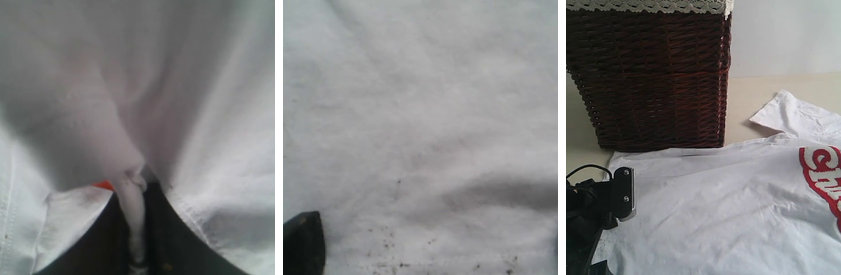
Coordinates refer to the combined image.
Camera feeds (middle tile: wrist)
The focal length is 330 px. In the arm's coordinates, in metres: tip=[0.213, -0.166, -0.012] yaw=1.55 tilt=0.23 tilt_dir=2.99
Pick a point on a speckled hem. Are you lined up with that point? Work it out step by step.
Speckled hem: at (439, 260)
Going straight down, the gripper lands at: (442, 229)
Error right in the image: about -0.002 m
Error up in the image: about -0.012 m
Image right, in the arm's axes = (cos(yaw), sin(yaw)) = (cos(1.55), sin(1.55)) = (0.021, 1.000)
Image up, in the arm's axes = (-sin(yaw), cos(yaw)) = (-1.000, 0.021)
Move = error right * image right + error up * image up = -0.002 * (0.021, 1.000) + (-0.012) * (-1.000, 0.021) = (0.012, -0.002) m
Target = tip + move = (0.213, -0.166) + (0.012, -0.002) = (0.225, -0.168) m
Distance to move = sqrt(0.012^2 + (-0.002)^2) = 0.012 m
Lined up (within 0.02 m)? 0.012 < 0.02, so yes
